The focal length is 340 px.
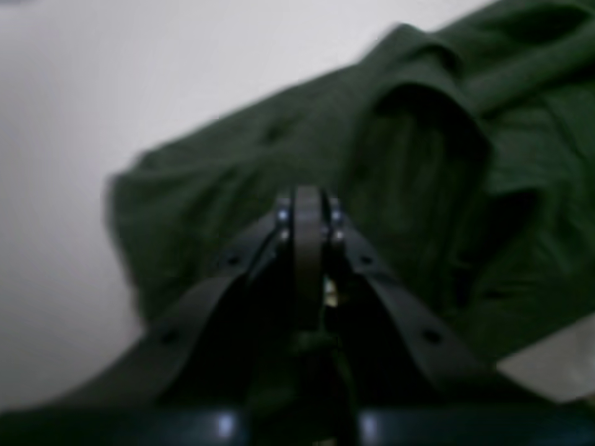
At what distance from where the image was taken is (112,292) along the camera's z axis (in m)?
0.216

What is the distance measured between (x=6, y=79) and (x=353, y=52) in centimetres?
24.1

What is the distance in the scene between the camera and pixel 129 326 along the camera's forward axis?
0.706 feet

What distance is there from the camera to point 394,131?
177 mm

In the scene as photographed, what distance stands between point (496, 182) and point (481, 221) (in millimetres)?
20

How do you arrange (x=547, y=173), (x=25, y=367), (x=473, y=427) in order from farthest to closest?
(x=25, y=367), (x=547, y=173), (x=473, y=427)

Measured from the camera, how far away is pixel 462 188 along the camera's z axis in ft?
0.564

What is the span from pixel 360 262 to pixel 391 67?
12.9 cm

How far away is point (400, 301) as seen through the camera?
7.3cm

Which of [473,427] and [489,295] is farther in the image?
[489,295]

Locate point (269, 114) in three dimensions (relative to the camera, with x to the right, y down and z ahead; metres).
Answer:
(-0.017, -0.064, 0.201)

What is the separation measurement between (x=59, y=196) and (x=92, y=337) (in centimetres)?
9.5

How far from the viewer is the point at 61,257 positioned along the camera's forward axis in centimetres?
22.2

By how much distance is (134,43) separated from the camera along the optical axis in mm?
225

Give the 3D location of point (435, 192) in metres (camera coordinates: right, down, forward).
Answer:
(0.072, -0.016, 0.174)

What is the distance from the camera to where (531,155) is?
167 mm

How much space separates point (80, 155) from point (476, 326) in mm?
258

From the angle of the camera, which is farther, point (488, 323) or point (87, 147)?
point (87, 147)

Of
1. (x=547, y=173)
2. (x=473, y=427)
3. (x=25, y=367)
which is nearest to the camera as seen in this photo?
(x=473, y=427)

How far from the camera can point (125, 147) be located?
220 mm

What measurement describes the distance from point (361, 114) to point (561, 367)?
170mm

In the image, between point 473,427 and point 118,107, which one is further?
point 118,107

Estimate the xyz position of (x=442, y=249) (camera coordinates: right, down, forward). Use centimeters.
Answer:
(7.4, 1.4, 17.0)
